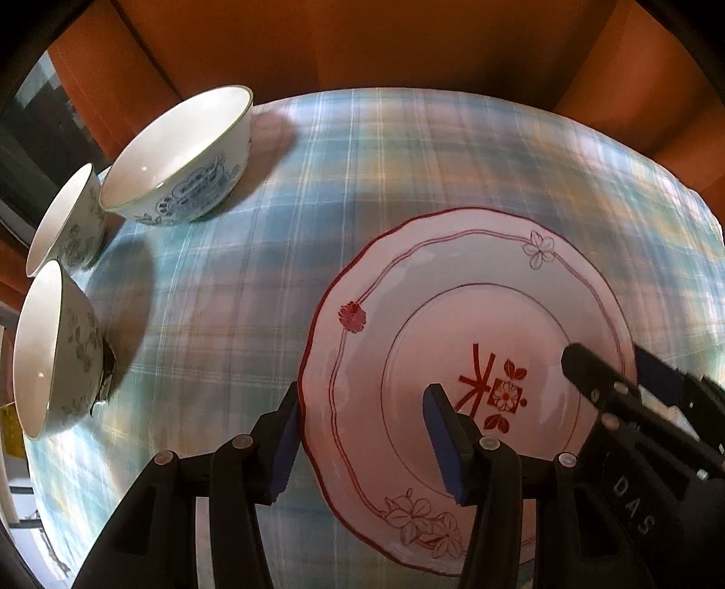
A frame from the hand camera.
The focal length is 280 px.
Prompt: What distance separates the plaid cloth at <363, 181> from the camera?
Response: Depth: 17.7 centimetres.

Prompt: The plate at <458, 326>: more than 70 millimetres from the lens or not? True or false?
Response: True

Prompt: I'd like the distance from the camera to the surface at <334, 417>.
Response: The surface at <334, 417> sits about 10.0 centimetres away.

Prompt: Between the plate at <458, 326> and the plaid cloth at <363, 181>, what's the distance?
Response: I get 11.8 centimetres.

